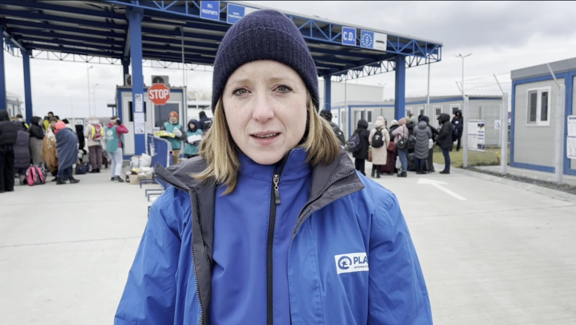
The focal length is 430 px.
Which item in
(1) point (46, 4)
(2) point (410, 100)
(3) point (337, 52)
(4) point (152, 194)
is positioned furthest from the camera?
(2) point (410, 100)

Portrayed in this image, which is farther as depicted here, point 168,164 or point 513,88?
point 513,88

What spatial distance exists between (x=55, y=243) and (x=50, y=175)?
9.39m

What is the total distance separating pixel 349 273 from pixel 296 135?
509 mm

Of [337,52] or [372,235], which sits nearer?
[372,235]

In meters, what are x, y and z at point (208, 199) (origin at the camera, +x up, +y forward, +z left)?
(-0.13, 1.50, 0.28)

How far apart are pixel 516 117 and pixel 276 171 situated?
13381 mm

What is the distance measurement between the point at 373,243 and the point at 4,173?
1082 centimetres

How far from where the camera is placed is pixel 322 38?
19375 millimetres

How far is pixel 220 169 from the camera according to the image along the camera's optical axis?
1534 millimetres

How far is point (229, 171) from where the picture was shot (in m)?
1.53

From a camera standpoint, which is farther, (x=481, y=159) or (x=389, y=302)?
(x=481, y=159)

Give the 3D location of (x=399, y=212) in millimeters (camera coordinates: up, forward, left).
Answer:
(-183, 1571, -409)

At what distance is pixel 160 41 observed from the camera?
65.0 feet

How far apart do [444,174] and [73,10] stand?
13.1 m

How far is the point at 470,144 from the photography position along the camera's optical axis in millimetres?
13828

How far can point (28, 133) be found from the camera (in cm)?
1085

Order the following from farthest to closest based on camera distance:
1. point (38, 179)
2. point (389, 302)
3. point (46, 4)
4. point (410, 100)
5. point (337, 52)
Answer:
point (410, 100) > point (337, 52) > point (46, 4) > point (38, 179) > point (389, 302)

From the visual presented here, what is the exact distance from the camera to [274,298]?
1388 mm

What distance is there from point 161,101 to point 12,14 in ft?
26.4

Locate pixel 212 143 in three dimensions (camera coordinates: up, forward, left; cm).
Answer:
(8, 171, 30)

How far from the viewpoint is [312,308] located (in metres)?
1.36

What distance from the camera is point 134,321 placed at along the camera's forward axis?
1468 mm
